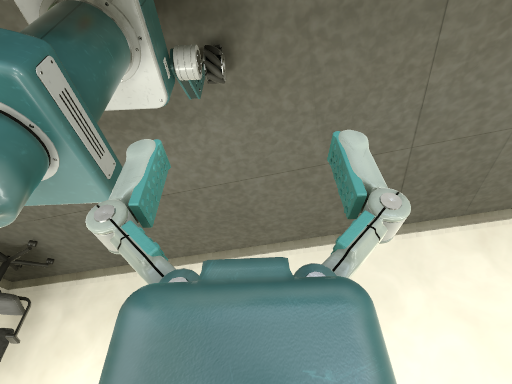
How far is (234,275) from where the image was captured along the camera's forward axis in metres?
0.065

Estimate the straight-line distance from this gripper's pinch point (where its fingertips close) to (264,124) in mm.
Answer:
1303

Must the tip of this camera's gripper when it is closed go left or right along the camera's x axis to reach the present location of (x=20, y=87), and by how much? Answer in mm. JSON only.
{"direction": "left", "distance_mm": 268}

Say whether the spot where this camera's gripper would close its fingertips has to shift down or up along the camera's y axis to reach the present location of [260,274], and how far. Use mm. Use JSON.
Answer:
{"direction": "down", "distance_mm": 39}

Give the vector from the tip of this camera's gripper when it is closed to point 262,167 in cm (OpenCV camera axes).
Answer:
(4.2, -12.5, 149.9)

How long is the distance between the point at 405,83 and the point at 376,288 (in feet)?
4.461

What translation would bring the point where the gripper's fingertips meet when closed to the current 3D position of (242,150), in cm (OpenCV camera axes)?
(-7.1, -20.9, 139.2)

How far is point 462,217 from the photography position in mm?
2059

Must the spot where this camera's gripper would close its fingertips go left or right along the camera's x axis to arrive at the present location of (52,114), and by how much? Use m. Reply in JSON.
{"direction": "left", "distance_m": 0.256}

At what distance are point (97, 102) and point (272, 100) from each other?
0.904m

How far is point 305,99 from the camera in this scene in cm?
127.7

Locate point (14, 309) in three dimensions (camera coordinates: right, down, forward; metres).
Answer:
(-1.826, 0.889, 2.077)

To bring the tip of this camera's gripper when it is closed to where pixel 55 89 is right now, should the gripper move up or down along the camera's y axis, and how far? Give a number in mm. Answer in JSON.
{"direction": "up", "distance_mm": 113}

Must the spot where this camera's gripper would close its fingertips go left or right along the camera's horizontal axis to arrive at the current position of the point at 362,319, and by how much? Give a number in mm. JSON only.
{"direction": "right", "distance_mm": 25}

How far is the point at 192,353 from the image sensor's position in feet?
0.168

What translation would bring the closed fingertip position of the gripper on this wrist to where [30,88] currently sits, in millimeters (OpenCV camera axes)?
(-259, -102, 202)

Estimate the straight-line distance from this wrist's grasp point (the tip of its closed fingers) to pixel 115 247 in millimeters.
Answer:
63

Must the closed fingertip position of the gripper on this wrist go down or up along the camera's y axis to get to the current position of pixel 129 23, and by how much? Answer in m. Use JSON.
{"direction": "up", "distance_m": 0.349}

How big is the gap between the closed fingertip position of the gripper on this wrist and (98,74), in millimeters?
511

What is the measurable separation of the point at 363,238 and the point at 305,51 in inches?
46.99
